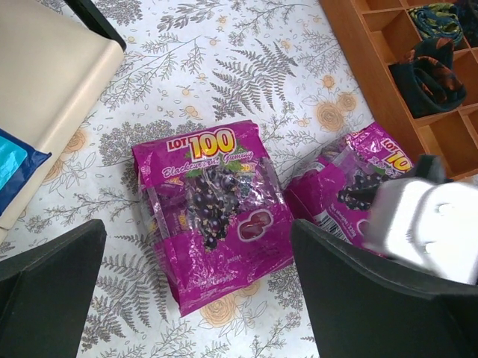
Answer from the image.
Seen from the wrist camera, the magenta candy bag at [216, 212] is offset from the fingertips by 0.014 m right.
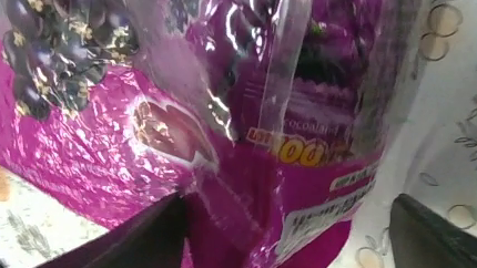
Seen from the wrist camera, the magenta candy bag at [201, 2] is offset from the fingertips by 0.017 m left.
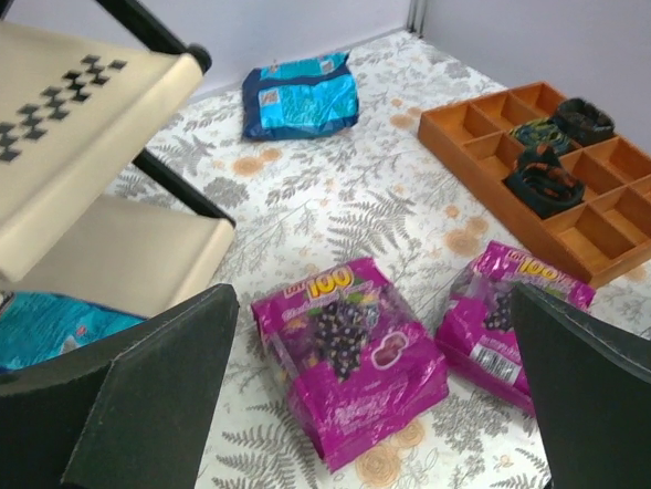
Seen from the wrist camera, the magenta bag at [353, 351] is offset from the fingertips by 0.025 m left.
